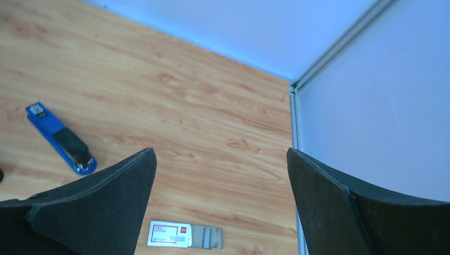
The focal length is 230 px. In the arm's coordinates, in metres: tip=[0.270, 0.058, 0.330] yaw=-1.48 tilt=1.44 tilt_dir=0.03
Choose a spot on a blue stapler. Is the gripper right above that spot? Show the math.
Blue stapler: pixel (68, 144)
Spot straight below the gripper: (156, 223)
Gap right in the image ≈ -0.157 m
Gap up in the image ≈ 0.099 m
Image right, in the arm's axes = (cos(yaw), sin(yaw)) = (cos(-1.48), sin(-1.48)) = (0.091, -0.996)
Image up, in the arm's axes = (-sin(yaw), cos(yaw)) = (0.996, 0.091)
Move = gap right * image right + gap up * image up = -0.157 * (0.091, -0.996) + 0.099 * (0.996, 0.091) = (0.084, 0.165) m
Target = tip + move = (0.270, 0.058) + (0.084, 0.165) = (0.354, 0.223) m
Distance to move = sqrt(0.084^2 + 0.165^2) = 0.185 m
Lined up (within 0.02 m)? 0.185 >= 0.02, so no
